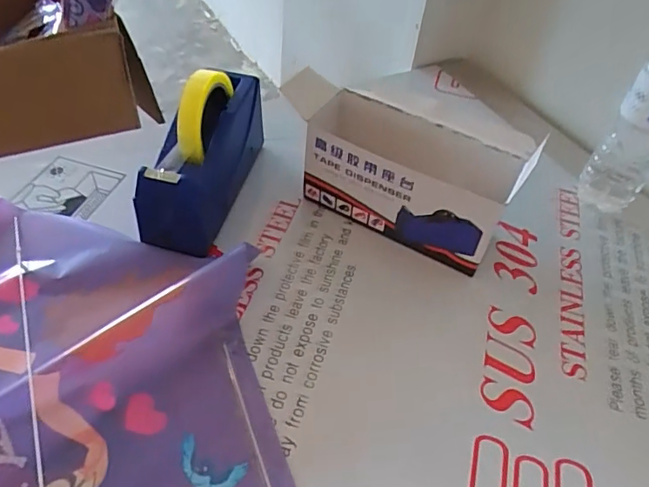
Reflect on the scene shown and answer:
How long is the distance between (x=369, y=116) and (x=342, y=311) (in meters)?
0.206

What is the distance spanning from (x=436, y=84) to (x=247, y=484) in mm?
610

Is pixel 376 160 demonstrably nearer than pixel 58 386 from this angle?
No

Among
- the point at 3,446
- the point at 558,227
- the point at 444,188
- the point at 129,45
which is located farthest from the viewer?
the point at 129,45

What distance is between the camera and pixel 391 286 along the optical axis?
1.677ft

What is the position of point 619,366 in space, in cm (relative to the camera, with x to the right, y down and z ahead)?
(27.0, 11.2, 46.7)

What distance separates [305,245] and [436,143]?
17.2cm

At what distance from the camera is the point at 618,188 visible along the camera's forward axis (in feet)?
1.921

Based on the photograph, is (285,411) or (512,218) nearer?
(285,411)

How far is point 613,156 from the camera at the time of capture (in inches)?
22.30

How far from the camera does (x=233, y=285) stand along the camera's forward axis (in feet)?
1.526

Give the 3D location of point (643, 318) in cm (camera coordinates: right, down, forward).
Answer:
(31.3, 7.4, 50.2)

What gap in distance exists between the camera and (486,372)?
0.456m

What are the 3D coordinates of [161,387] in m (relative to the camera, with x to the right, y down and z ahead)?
(-0.135, 0.119, 0.422)

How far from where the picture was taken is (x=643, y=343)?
484mm

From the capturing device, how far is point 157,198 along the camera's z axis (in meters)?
0.468

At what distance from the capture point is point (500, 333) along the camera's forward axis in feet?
1.592

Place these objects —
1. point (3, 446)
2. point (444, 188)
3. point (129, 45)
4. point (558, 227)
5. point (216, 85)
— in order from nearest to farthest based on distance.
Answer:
point (3, 446)
point (444, 188)
point (216, 85)
point (558, 227)
point (129, 45)

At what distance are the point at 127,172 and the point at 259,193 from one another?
0.523ft

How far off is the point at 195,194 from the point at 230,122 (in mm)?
108

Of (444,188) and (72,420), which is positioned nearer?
(72,420)

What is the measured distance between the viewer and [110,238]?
52.7 centimetres

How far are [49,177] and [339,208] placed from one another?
34.0 cm
